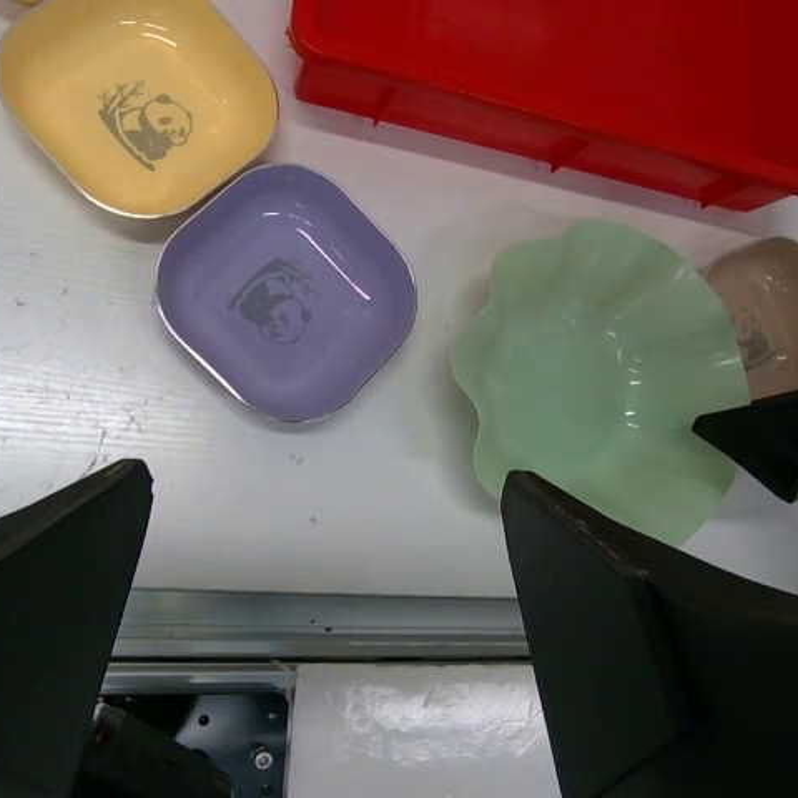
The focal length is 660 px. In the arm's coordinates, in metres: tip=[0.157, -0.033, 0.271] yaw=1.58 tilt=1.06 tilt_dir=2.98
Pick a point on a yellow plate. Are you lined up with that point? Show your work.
Yellow plate: pixel (143, 95)
Going straight down, the gripper lands at: (209, 494)
Error right in the picture: about -0.053 m
Error up in the picture: about 0.252 m
Picture right, in the arm's axes = (cos(yaw), sin(yaw)) = (cos(1.58), sin(1.58)) = (-0.009, 1.000)
Picture up, in the arm's axes = (-sin(yaw), cos(yaw)) = (-1.000, -0.009)
Move = error right * picture right + error up * picture up = -0.053 * (-0.009, 1.000) + 0.252 * (-1.000, -0.009) = (-0.252, -0.055) m
Target = tip + move = (0.157, -0.033) + (-0.252, -0.055) = (-0.095, -0.088) m
Distance to move = sqrt((-0.252)^2 + (-0.055)^2) = 0.258 m
Lined up (within 0.02 m)? 0.258 >= 0.02, so no
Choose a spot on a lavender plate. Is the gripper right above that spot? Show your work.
Lavender plate: pixel (288, 295)
Going straight down, the gripper lands at: (209, 494)
Error right in the picture: about 0.045 m
Error up in the picture: about 0.131 m
Picture right, in the arm's axes = (cos(yaw), sin(yaw)) = (cos(1.58), sin(1.58)) = (-0.009, 1.000)
Picture up, in the arm's axes = (-sin(yaw), cos(yaw)) = (-1.000, -0.009)
Move = error right * picture right + error up * picture up = 0.045 * (-0.009, 1.000) + 0.131 * (-1.000, -0.009) = (-0.131, 0.044) m
Target = tip + move = (0.157, -0.033) + (-0.131, 0.044) = (0.026, 0.011) m
Distance to move = sqrt((-0.131)^2 + 0.044^2) = 0.138 m
Lined up (within 0.02 m)? 0.138 >= 0.02, so no
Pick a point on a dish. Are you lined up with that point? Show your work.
Dish: pixel (591, 361)
Going straight down, the gripper lands at: (209, 494)
Error right in the picture: about 0.279 m
Error up in the picture: about 0.104 m
Picture right, in the arm's axes = (cos(yaw), sin(yaw)) = (cos(1.58), sin(1.58)) = (-0.009, 1.000)
Picture up, in the arm's axes = (-sin(yaw), cos(yaw)) = (-1.000, -0.009)
Move = error right * picture right + error up * picture up = 0.279 * (-0.009, 1.000) + 0.104 * (-1.000, -0.009) = (-0.107, 0.278) m
Target = tip + move = (0.157, -0.033) + (-0.107, 0.278) = (0.050, 0.245) m
Distance to move = sqrt((-0.107)^2 + 0.278^2) = 0.298 m
Lined up (within 0.02 m)? 0.298 >= 0.02, so no
